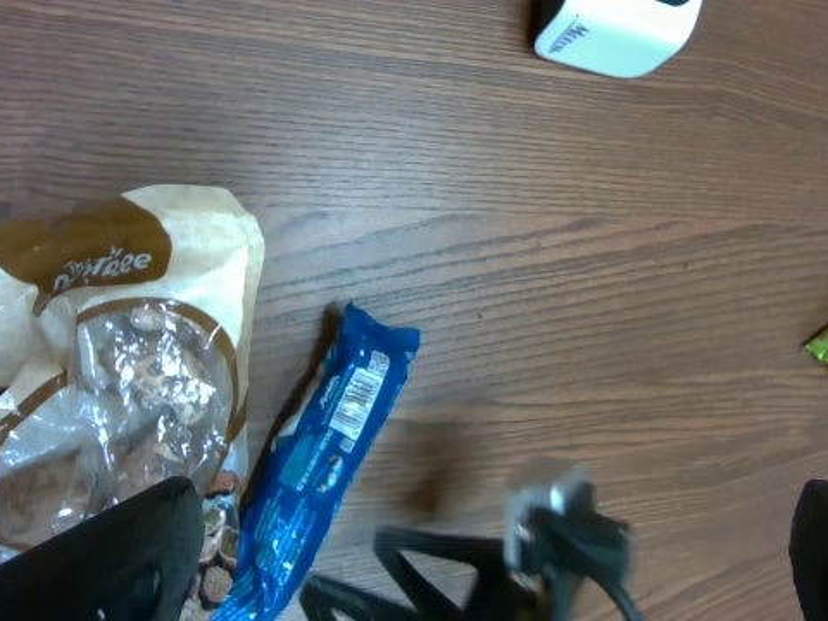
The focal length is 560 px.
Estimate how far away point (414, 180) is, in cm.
34.0
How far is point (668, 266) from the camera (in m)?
0.419
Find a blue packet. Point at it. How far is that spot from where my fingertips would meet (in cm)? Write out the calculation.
Where the fingertips would meet: pixel (482, 510), depth: about 9.5 cm
Blue packet: pixel (323, 440), depth: about 29.2 cm
Ahead = object depth - fingertip depth = 29.2 - 9.5 = 19.7 cm
Right of the fingertips: about -8.5 cm
Down from the fingertips: about 3.3 cm
Distance = sqrt(ahead^2 + right^2 + down^2) = sqrt(19.7^2 + (-8.5)^2 + 3.3^2) = 21.7 cm
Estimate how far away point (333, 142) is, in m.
0.320
